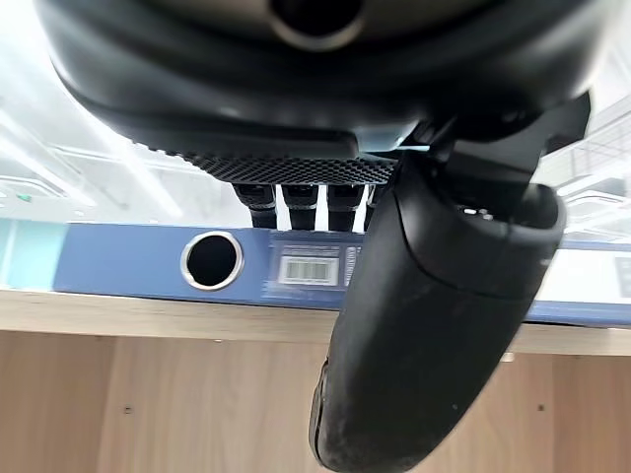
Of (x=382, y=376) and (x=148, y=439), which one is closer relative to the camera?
(x=382, y=376)

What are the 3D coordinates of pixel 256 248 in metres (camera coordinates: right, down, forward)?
(-0.036, 0.000, 0.146)

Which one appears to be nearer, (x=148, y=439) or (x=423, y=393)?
(x=423, y=393)

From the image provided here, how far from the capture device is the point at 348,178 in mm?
96

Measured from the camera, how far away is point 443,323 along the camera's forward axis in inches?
2.41

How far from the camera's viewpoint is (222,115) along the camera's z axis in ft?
0.165

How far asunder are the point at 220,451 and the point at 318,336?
0.345 m

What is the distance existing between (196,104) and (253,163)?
3.2 centimetres

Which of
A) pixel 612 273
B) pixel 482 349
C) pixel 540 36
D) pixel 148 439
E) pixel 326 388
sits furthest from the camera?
pixel 148 439

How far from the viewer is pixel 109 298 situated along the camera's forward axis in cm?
14.5

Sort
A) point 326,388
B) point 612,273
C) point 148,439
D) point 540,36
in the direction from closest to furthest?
point 540,36, point 326,388, point 612,273, point 148,439

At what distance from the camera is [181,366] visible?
0.390m

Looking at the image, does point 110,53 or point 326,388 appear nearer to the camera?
point 110,53

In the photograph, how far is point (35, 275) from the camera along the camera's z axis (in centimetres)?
15.9

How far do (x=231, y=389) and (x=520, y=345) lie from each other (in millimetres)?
350

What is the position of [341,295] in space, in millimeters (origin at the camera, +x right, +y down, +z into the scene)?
(5, 22, 139)

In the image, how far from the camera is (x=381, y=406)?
7.7cm

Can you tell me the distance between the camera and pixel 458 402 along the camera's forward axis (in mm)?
71

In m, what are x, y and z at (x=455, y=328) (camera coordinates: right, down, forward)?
(0.026, 0.016, 0.061)

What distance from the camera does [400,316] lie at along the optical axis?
0.063 meters

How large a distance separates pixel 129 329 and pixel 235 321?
1.94 inches

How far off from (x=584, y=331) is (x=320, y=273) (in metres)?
0.156
